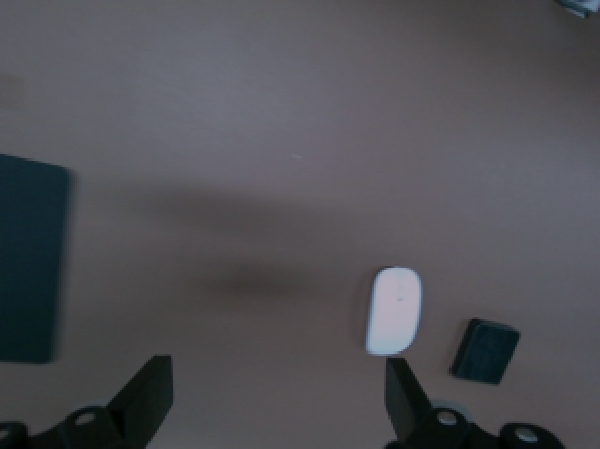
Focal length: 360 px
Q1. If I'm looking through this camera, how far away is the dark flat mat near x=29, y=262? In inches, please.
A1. Roughly 13.8 inches from the viewpoint.

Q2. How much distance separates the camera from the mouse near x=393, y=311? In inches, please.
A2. Maybe 16.9 inches.

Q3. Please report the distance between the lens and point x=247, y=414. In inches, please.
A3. Its depth is about 17.4 inches.

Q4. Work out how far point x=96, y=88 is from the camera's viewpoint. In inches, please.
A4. About 13.0 inches from the camera.

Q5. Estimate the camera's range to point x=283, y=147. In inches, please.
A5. 14.8 inches from the camera.

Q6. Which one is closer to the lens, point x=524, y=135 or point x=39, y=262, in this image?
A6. Point x=39, y=262, by the look of it.

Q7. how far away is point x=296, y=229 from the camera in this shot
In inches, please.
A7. Somewhere near 15.7 inches.

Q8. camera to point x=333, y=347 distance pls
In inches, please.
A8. About 17.5 inches from the camera.

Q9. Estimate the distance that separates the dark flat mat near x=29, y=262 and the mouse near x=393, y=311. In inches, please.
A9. It comes to 15.2 inches.

